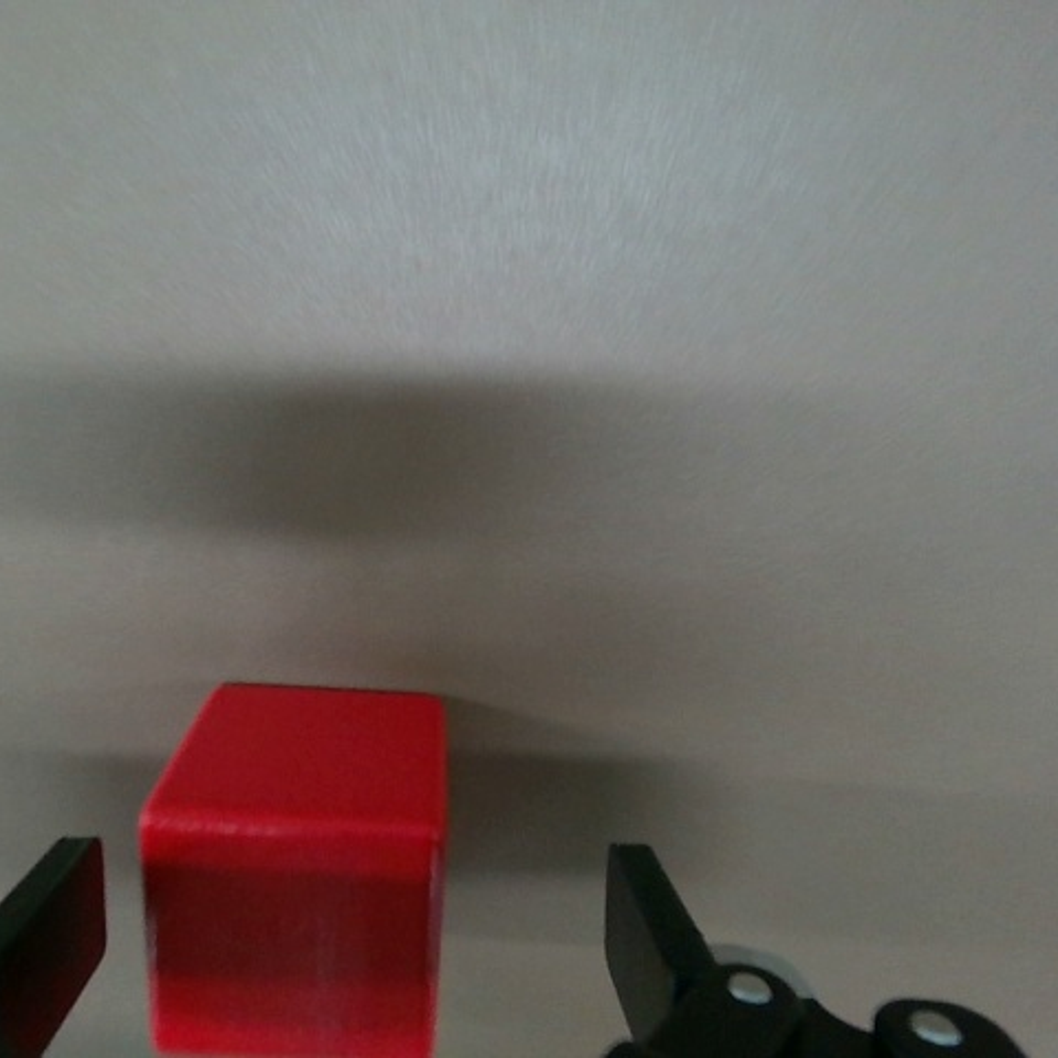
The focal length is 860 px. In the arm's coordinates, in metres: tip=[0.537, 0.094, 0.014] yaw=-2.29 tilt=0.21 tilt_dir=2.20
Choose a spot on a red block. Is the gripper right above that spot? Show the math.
Red block: pixel (296, 865)
Going straight down, the gripper lands at: (358, 861)
Error right in the image: about -0.005 m
Error up in the image: about 0.021 m
Image right, in the arm's axes = (cos(yaw), sin(yaw)) = (cos(-2.29), sin(-2.29)) = (-0.659, -0.752)
Image up, in the arm's axes = (-sin(yaw), cos(yaw)) = (0.752, -0.659)
Move = error right * image right + error up * image up = -0.005 * (-0.659, -0.752) + 0.021 * (0.752, -0.659) = (0.019, -0.010) m
New position = tip + move = (0.537, 0.094) + (0.019, -0.010) = (0.556, 0.084) m
Length of the move = sqrt(0.019^2 + (-0.010)^2) = 0.021 m
Lined up (within 0.02 m)? 0.021 >= 0.02, so no
